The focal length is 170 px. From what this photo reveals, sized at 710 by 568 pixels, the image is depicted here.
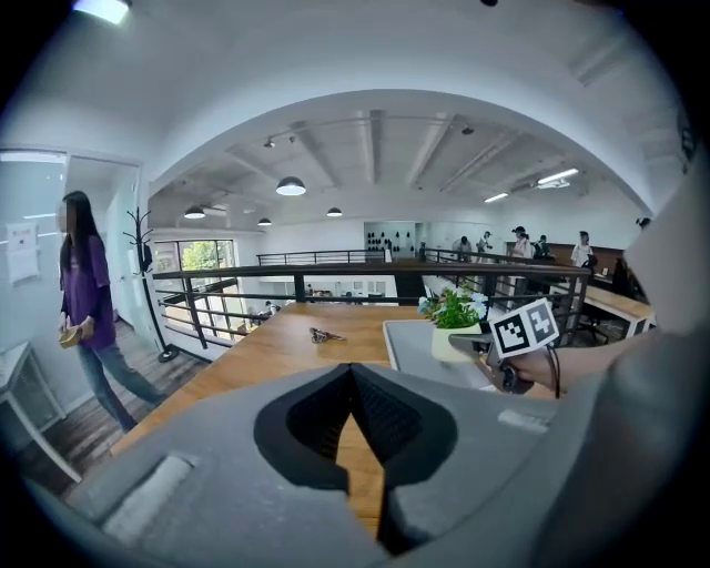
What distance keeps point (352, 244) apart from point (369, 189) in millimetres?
2507

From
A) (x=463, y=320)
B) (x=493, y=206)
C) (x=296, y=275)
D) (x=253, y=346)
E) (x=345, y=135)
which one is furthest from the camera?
(x=493, y=206)

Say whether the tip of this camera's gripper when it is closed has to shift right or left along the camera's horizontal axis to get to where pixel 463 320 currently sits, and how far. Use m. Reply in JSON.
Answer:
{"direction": "right", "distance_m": 0.254}

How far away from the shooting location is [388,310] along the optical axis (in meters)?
0.905

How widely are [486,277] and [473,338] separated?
986 millimetres

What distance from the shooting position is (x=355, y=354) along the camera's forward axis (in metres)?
0.536

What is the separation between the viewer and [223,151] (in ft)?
8.724

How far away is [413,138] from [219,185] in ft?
19.524

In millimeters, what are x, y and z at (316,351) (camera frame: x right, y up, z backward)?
(-129, -245, -559)

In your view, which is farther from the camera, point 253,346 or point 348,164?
point 348,164

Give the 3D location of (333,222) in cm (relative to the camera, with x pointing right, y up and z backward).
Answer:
(-88.5, 263.0, -712.6)

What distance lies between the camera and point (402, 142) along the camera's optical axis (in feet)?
11.673

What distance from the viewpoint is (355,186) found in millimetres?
6432

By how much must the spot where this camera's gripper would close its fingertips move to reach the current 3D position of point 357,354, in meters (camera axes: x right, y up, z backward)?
(0.007, -0.191, -0.426)

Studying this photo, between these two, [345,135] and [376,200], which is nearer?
[345,135]

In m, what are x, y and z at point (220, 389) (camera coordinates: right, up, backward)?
(-0.375, -0.305, -0.348)

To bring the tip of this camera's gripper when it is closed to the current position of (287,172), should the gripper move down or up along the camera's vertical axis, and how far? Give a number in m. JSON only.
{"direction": "up", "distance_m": 3.610}

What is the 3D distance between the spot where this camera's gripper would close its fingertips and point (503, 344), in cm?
25.4

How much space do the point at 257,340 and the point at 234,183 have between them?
6.215 meters

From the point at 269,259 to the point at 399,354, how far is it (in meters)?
8.524

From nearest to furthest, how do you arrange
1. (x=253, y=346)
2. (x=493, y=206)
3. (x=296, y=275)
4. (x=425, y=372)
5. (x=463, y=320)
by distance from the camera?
(x=463, y=320) → (x=425, y=372) → (x=253, y=346) → (x=296, y=275) → (x=493, y=206)

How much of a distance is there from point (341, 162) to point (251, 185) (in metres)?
3.218

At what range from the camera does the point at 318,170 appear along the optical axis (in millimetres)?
4804

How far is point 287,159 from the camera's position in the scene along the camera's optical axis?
3.891 metres

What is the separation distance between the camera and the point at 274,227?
7.315 metres

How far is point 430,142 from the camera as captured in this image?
314.5 centimetres

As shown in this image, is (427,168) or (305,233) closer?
(427,168)
